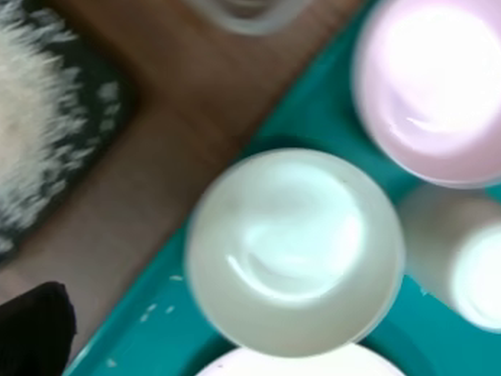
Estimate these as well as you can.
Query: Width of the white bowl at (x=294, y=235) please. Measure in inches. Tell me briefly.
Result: The white bowl at (x=294, y=235): about 4.7 inches.
